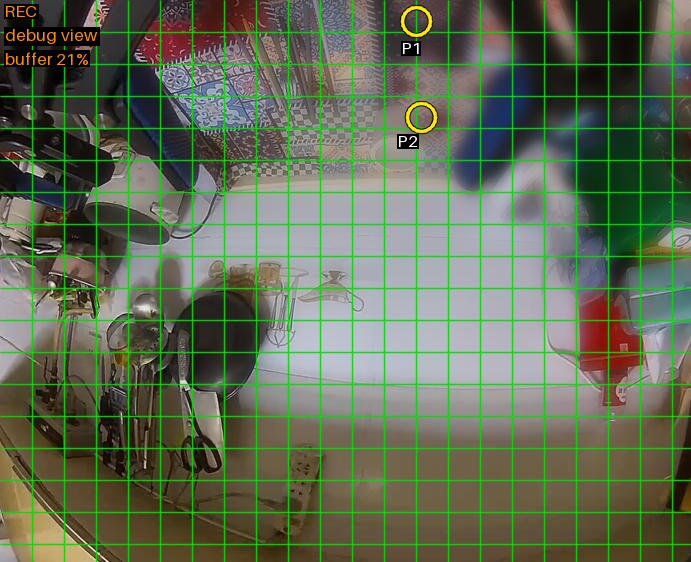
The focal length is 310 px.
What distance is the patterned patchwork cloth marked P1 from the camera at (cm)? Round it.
31 centimeters
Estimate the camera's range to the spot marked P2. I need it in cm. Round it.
50 centimeters
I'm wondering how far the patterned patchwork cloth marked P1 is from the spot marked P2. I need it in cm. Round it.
21 centimeters
